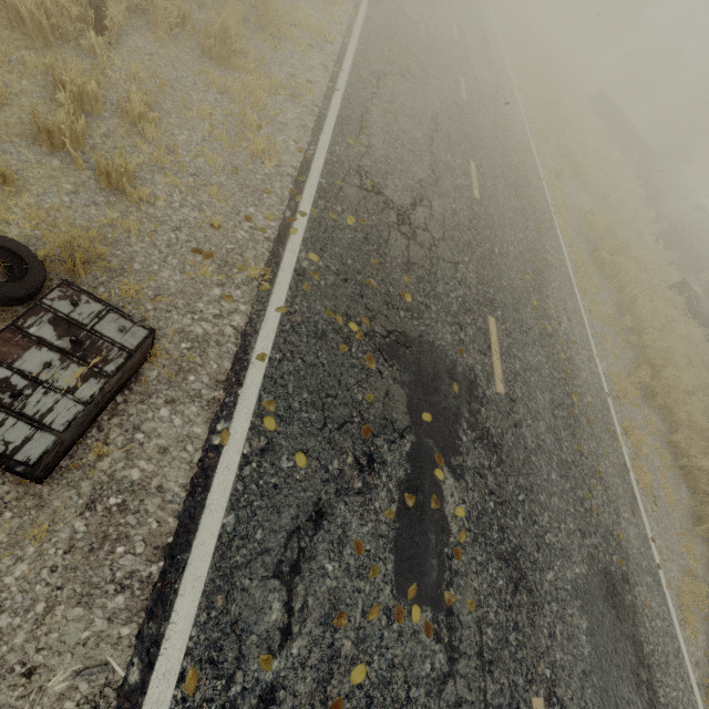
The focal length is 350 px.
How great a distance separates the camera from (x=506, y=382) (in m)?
5.69

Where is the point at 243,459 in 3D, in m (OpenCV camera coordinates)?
(-1.03, 0.97, 3.28)

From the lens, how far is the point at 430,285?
5.78m

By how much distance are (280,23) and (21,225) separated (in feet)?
21.8

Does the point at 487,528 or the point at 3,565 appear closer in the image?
the point at 3,565

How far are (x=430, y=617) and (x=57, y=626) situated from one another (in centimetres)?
302

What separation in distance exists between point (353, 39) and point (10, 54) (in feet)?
24.5

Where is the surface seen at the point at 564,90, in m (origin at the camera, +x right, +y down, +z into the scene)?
(12.55, -15.79, 21.19)

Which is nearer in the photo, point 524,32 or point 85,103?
point 85,103

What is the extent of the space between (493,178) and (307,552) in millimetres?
9633

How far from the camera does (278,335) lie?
4.04 meters

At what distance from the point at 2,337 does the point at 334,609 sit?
3.32 m

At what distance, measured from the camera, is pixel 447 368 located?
511cm

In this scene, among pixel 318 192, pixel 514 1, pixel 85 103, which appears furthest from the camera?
pixel 514 1

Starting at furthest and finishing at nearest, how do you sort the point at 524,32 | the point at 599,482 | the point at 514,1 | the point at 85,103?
1. the point at 514,1
2. the point at 524,32
3. the point at 599,482
4. the point at 85,103

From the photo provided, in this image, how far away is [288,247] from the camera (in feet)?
15.4

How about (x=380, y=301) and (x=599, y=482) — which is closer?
(x=380, y=301)

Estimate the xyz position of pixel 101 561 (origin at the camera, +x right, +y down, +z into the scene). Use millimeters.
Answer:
(-1872, 1528, 2621)

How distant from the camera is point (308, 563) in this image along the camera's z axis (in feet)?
10.3

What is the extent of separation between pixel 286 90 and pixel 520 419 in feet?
22.8

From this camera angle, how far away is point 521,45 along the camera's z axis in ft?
66.9

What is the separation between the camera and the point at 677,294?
13.4 meters

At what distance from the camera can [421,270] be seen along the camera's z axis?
5.84 metres
